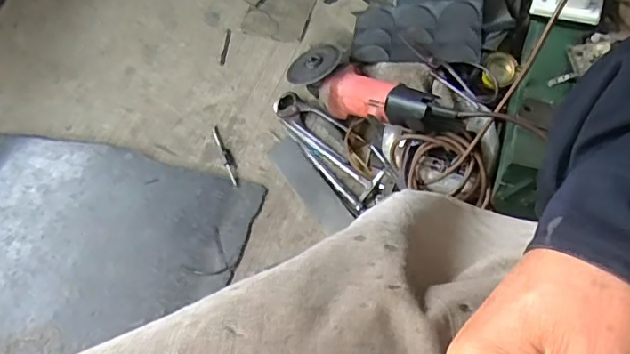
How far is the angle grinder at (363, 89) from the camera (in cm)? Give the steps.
Edges: (303, 53), (460, 130)
Physical size across the line of sight: about 24.8 cm
Size in pixels = sqrt((460 - 303)^2 + (130 - 53)^2) = 175 px
Focal length: about 530 px
Distance = focal length * physical size / size in pixels = 530 * 24.8 / 175 = 75.1 cm
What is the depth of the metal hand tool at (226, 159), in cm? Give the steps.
Edges: (214, 126), (238, 185)
Physical size across the line of sight: about 9.9 cm
Size in pixels = sqrt((238 - 214)^2 + (185 - 126)^2) = 64 px
Distance = focal length * physical size / size in pixels = 530 * 9.9 / 64 = 82.0 cm
